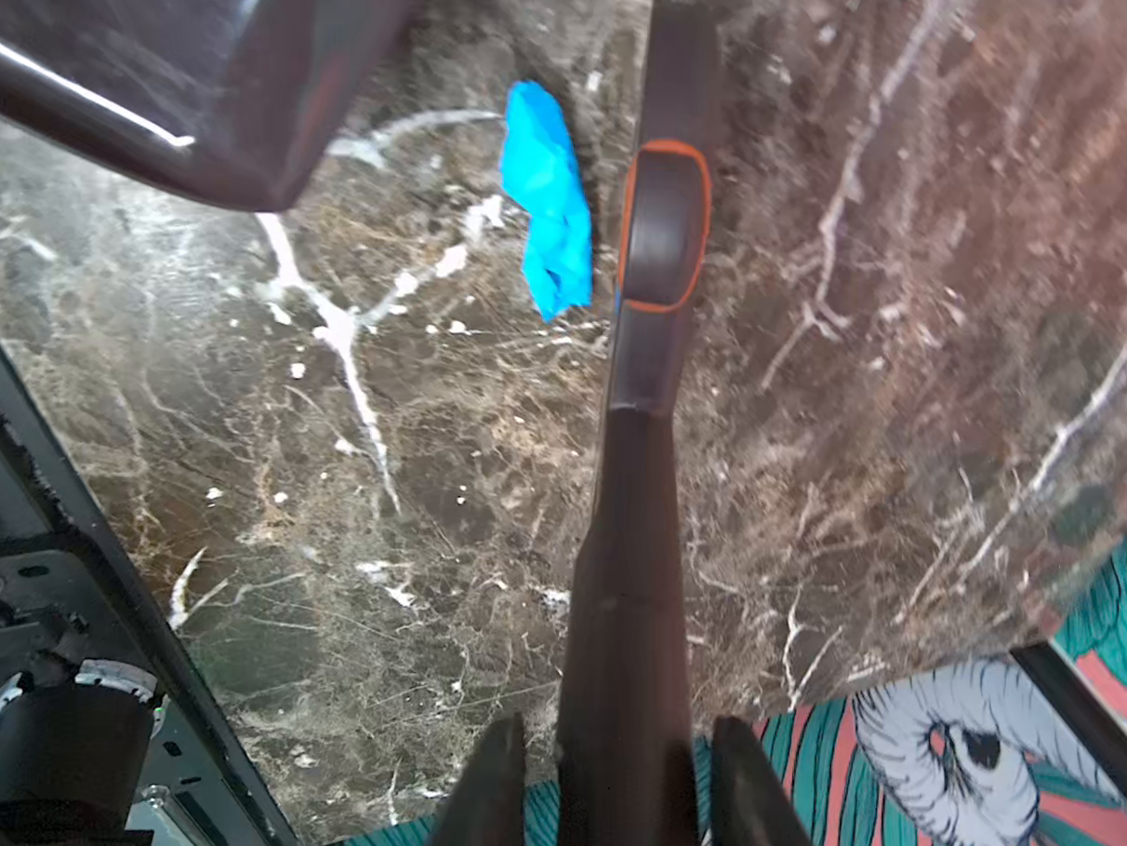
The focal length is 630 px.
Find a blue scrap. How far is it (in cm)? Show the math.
Location: (539, 170)
Opposite edges: (518, 82), (571, 306)
Size in pixels = √((571 - 518)² + (306 - 82)²) = 230 px
Physical size ≈ 8.5 cm
Depth = focal length · physical size / size in pixels = 630 · 8.5 / 230 = 23.3 cm
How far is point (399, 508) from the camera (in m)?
0.312
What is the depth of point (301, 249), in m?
0.232
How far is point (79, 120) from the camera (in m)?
0.188
